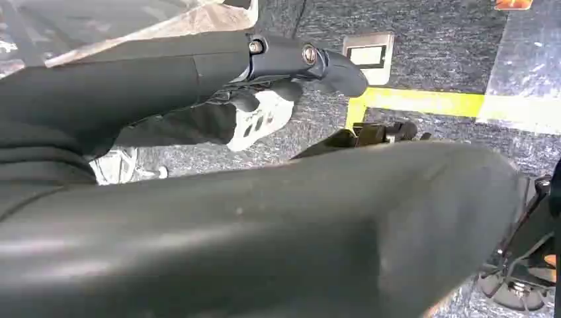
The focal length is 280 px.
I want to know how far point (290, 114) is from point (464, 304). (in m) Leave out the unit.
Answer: 0.58
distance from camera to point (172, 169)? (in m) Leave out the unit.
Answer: 1.06
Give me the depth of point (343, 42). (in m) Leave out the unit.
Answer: 0.70
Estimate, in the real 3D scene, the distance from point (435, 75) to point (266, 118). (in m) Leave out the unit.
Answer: 0.41
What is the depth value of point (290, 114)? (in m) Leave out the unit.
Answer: 0.78
